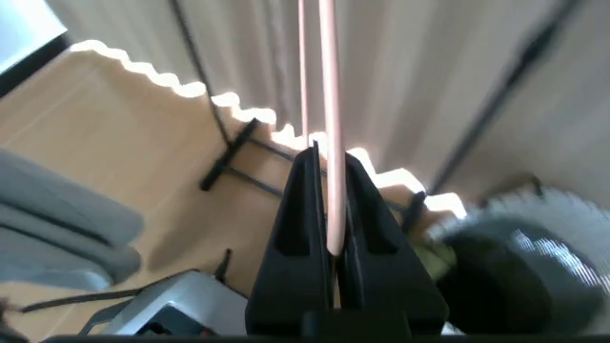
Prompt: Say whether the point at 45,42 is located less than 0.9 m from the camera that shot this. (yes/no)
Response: No.

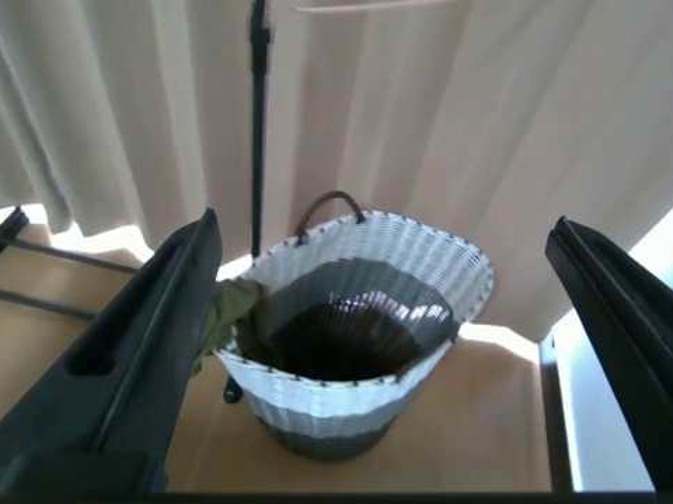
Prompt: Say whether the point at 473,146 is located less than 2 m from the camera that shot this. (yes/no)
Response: Yes.

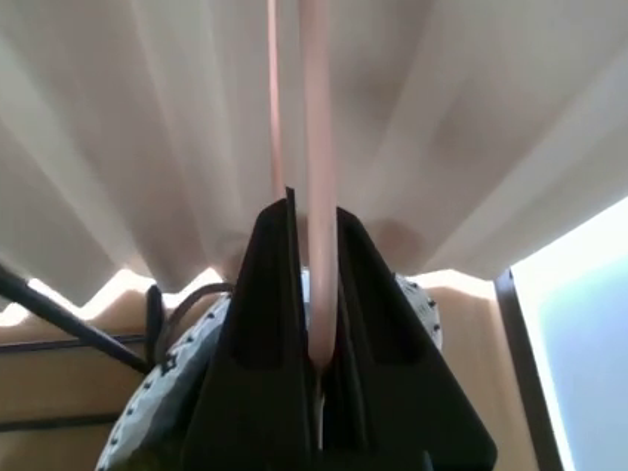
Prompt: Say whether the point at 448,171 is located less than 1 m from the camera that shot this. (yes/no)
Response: Yes.

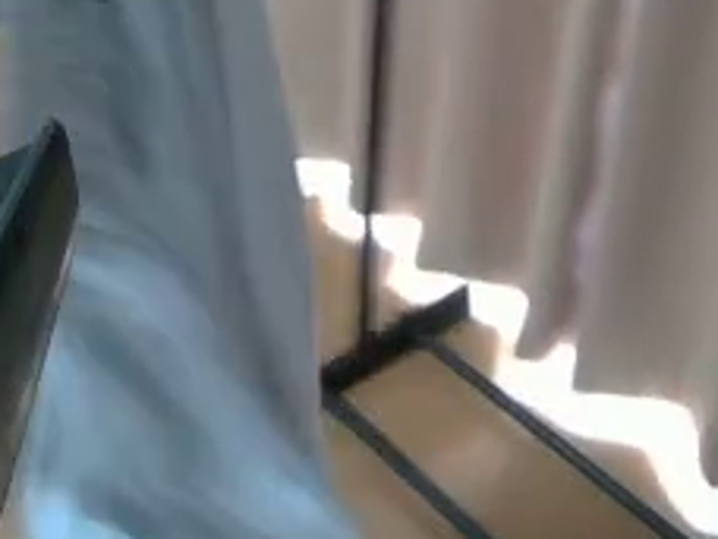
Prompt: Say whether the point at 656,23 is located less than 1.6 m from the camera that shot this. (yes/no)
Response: Yes.

